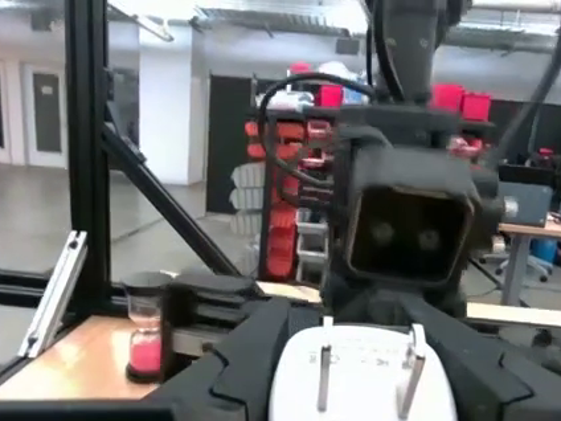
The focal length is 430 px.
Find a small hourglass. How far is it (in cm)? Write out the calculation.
Location: (146, 285)
Edge pixels: (147, 273), (147, 383)
Apparent span = 383 − 273 = 110 px
Actual span ≈ 10.5 cm
Distance = focal length × actual span / apparent span = 430 × 10.5 / 110 = 41.0 cm
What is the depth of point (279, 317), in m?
0.092
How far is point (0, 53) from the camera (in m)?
4.253
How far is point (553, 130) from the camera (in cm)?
425.1
